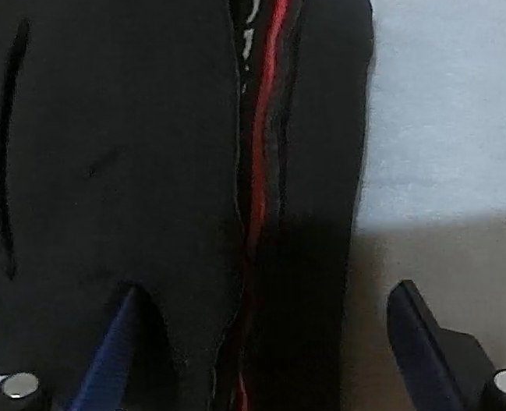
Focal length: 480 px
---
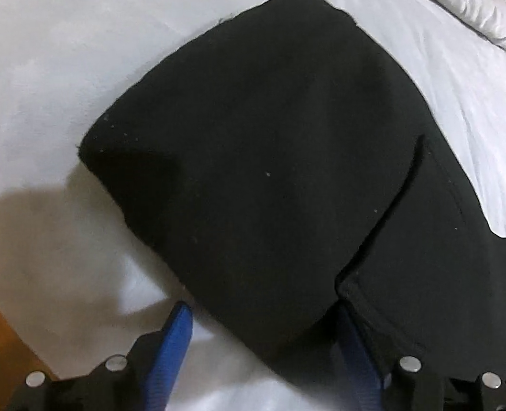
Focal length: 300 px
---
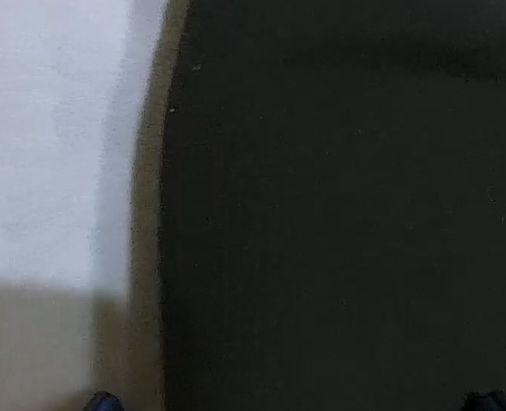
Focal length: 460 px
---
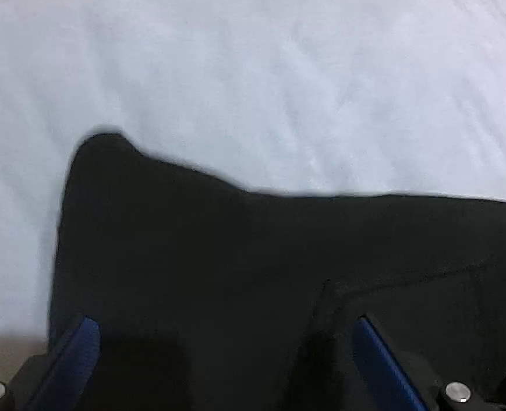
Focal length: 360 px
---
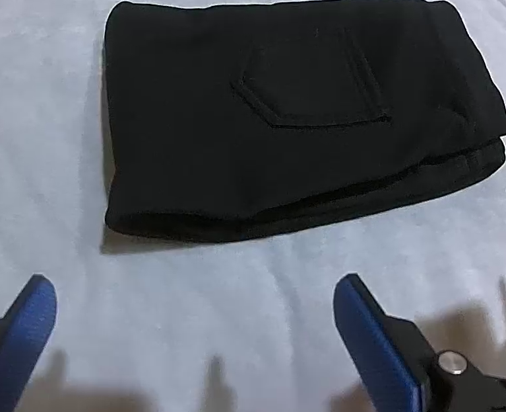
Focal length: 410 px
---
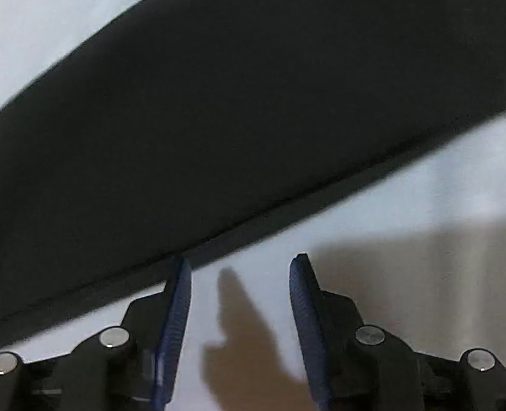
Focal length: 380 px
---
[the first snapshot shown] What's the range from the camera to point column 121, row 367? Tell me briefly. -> About 9.7 centimetres.
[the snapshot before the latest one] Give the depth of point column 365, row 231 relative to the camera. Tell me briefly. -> Maybe 28.6 centimetres.
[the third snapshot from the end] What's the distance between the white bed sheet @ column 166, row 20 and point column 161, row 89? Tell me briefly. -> About 7.7 centimetres apart.
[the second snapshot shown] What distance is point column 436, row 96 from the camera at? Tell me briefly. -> Approximately 21.7 centimetres.
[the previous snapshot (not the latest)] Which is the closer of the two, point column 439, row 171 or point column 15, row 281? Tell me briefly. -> I'd say point column 15, row 281.
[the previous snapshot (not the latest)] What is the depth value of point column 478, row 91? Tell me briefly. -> Maybe 25.2 centimetres.
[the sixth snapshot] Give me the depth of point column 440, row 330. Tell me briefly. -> I'd say 12.1 centimetres.
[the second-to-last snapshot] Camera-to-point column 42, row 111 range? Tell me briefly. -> About 29.0 centimetres from the camera.
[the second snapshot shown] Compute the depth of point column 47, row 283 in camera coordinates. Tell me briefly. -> It's about 9.5 centimetres away.
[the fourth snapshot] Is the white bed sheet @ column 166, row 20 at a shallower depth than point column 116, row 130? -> No
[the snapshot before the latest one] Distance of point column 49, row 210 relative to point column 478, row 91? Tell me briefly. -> Straight line: 31.7 centimetres.
